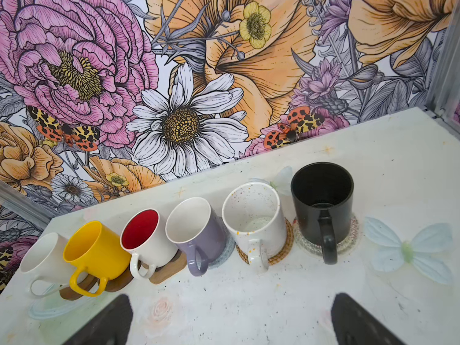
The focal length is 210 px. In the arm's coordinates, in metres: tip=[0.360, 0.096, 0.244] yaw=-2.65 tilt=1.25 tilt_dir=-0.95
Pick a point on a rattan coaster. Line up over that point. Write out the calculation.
Rattan coaster: at (281, 255)
Spot straight below the gripper: below the image
Offset right in the image ≈ 0.003 m
Offset up in the image ≈ 0.132 m
Image right, in the arm's axes = (cos(yaw), sin(yaw)) = (cos(-2.65), sin(-2.65)) = (-0.882, -0.472)
Image up, in the arm's axes = (-sin(yaw), cos(yaw)) = (0.472, -0.882)
Move = offset right × image right + offset up × image up = 0.003 × (-0.882, -0.472) + 0.132 × (0.472, -0.882) = (0.060, -0.118) m
Target = tip + move = (0.360, 0.096) + (0.060, -0.118) = (0.420, -0.022) m
Length of the move = √(0.060² + (-0.118)²) = 0.132 m
Already lined up (within 0.02 m)? 0.132 ≥ 0.02, so no
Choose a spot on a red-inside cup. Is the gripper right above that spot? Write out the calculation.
Red-inside cup: at (138, 231)
Spot straight below the gripper: below the image
Offset right in the image ≈ -0.267 m
Offset up in the image ≈ 0.204 m
Image right, in the arm's axes = (cos(yaw), sin(yaw)) = (cos(-2.65), sin(-2.65)) = (-0.882, -0.472)
Image up, in the arm's axes = (-sin(yaw), cos(yaw)) = (0.472, -0.882)
Move = offset right × image right + offset up × image up = -0.267 × (-0.882, -0.472) + 0.204 × (0.472, -0.882) = (0.332, -0.054) m
Target = tip + move = (0.360, 0.096) + (0.332, -0.054) = (0.692, 0.042) m
Length of the move = √(0.332² + (-0.054)²) = 0.336 m
Lined up (within 0.02 m)? 0.336 ≥ 0.02, so no
